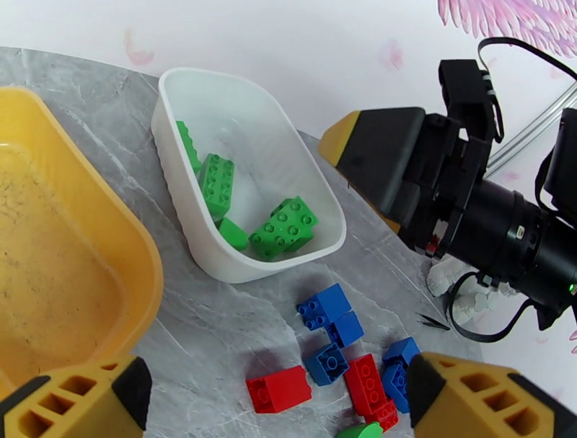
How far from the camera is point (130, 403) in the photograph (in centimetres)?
7.3

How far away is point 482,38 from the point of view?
340mm

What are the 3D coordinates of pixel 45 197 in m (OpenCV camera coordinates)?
(-0.199, -0.025, 0.195)

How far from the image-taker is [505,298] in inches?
21.54

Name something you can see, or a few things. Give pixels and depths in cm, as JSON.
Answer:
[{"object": "legos", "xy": [278, 387], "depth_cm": 20.9}]

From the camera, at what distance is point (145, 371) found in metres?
0.088

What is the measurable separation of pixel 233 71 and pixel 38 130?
28.0cm

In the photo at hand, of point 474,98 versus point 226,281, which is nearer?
point 474,98

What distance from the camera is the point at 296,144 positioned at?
0.347m

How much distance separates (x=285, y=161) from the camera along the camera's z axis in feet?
1.185

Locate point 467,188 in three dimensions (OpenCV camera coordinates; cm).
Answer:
(9.8, -2.0, 13.4)

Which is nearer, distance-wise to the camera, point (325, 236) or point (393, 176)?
point (393, 176)

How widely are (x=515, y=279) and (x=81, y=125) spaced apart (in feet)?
1.307

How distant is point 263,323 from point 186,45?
349mm

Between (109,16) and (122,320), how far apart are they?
0.353 meters

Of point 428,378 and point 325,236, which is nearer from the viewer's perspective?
point 428,378

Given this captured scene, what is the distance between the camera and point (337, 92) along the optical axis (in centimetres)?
43.7

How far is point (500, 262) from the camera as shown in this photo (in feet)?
0.469
